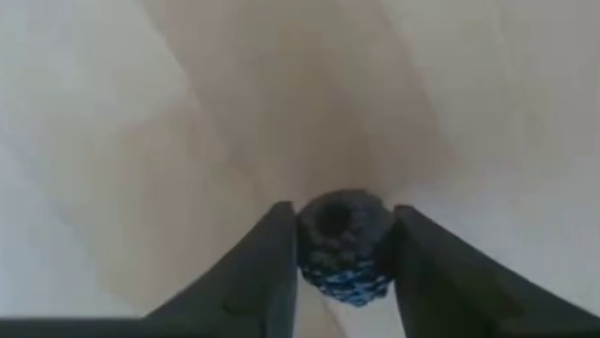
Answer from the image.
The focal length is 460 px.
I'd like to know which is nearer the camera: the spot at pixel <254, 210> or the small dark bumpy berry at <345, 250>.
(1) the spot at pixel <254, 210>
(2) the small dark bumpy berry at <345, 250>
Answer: 2
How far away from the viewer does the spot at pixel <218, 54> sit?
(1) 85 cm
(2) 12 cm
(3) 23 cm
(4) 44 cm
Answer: 2
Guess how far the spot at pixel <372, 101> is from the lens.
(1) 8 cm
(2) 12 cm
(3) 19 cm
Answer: 2
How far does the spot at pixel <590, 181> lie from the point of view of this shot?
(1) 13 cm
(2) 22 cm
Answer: 1
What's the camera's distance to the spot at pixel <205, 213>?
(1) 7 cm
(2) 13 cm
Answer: 2
